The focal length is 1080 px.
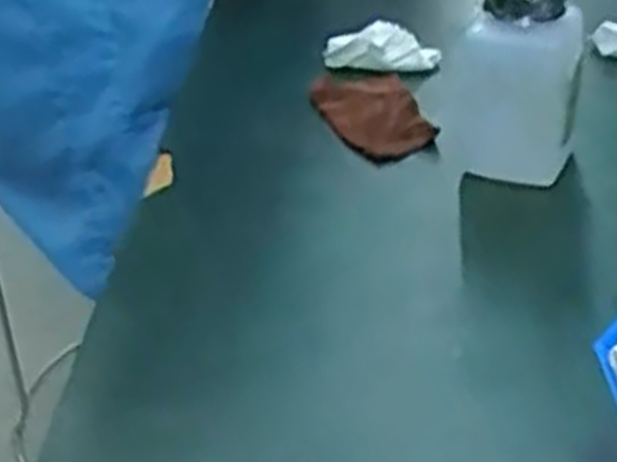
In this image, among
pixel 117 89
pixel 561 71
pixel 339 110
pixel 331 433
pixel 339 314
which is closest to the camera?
pixel 331 433

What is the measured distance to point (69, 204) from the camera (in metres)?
1.051

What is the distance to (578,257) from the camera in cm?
50.2

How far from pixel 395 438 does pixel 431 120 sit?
0.752 feet

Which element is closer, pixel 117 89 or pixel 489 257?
pixel 489 257

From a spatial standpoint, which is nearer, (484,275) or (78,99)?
(484,275)

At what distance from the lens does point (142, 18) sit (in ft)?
3.285

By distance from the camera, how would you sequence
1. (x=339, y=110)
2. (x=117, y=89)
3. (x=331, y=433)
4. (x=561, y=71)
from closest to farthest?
(x=331, y=433)
(x=561, y=71)
(x=339, y=110)
(x=117, y=89)

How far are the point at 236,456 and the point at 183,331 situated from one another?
67 millimetres

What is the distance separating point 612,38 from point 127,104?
47.5cm

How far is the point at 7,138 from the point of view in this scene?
1052mm

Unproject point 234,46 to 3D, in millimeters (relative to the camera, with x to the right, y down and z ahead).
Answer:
(-50, -124, 733)

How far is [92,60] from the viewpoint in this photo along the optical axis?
96.8cm

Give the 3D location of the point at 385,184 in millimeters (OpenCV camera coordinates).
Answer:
(39, -23, 548)

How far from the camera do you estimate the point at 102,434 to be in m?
0.419

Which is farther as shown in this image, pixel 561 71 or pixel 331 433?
pixel 561 71

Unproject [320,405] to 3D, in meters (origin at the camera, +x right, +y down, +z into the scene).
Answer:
(0.005, 0.069, 0.430)

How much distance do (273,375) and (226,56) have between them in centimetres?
33.1

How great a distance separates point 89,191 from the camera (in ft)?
3.408

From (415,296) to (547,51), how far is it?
137 mm

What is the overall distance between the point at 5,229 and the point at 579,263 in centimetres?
91.9

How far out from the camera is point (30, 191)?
1059 millimetres

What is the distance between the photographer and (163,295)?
47.7 centimetres
